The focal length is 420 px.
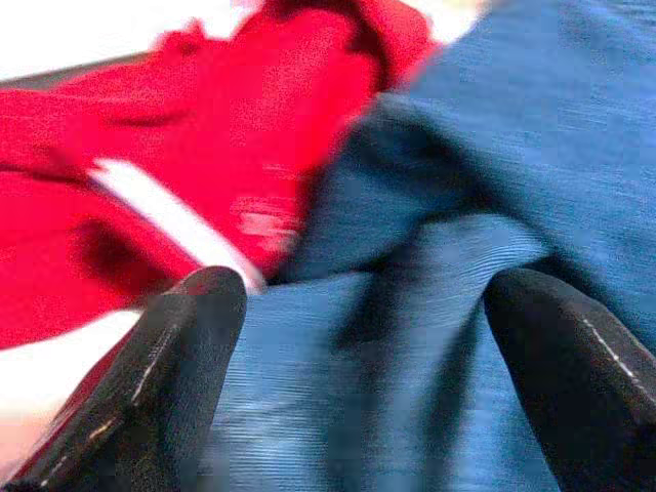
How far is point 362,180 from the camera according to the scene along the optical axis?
12.4cm

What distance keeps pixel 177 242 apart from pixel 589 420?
0.115 meters

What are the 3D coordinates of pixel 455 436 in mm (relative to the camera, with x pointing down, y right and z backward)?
(43, 28, -93)

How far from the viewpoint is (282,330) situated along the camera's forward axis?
12.1cm

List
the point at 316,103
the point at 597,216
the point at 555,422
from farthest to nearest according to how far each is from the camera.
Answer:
the point at 316,103 → the point at 597,216 → the point at 555,422

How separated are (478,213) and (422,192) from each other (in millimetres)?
16

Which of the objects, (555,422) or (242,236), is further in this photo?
(242,236)

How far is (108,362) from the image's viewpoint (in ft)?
0.206

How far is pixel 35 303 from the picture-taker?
15.5cm

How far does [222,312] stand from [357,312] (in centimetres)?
4.6

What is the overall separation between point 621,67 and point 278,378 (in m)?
0.138

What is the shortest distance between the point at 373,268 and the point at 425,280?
0.028 m

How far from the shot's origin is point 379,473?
0.293 ft

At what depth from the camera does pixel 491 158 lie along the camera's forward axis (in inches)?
4.00

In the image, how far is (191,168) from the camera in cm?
14.8

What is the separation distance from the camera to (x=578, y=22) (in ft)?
0.466

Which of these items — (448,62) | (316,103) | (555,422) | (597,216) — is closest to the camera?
(555,422)

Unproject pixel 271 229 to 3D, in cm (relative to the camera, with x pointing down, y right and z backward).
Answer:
(-0.6, -2.1, -14.6)

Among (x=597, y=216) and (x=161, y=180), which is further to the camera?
(x=161, y=180)

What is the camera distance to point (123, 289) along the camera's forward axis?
0.162 m

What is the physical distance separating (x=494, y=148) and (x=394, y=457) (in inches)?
3.00

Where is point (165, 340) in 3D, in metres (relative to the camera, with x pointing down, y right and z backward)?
(0.015, -0.026, -0.066)

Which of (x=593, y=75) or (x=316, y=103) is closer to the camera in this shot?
(x=593, y=75)
